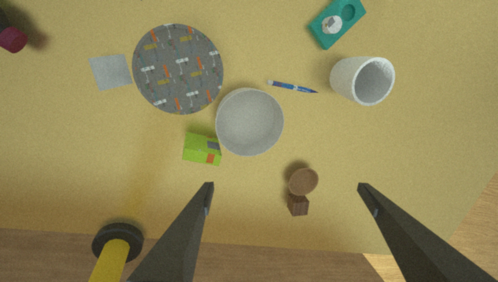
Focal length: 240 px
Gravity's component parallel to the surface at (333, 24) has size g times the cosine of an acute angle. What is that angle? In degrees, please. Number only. 90
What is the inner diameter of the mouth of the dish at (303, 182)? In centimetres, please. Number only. 6
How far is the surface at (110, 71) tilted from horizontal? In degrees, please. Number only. 47
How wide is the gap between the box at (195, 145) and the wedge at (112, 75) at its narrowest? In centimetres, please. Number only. 11
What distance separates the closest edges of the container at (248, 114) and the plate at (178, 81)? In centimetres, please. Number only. 1
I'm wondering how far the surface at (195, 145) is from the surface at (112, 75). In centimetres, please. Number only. 16
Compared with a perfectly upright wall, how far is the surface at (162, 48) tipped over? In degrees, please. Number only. 90
